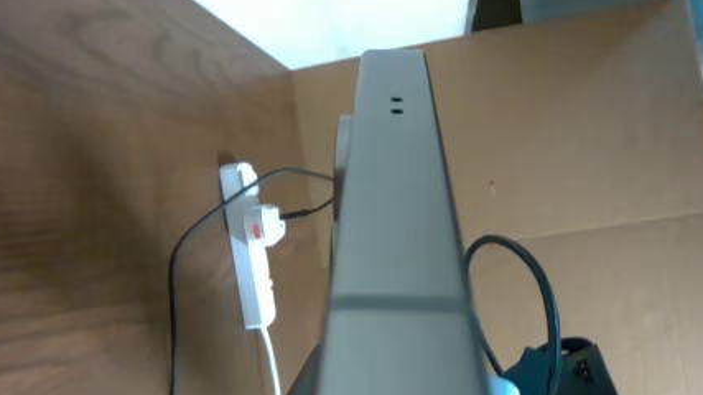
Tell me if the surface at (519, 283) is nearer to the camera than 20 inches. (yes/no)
no
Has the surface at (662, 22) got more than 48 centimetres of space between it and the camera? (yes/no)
yes
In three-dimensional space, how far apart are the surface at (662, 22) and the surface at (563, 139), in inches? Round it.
11 inches
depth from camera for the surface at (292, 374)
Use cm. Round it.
80 centimetres
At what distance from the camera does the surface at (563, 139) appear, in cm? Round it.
99 centimetres
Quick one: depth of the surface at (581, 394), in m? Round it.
0.27 metres
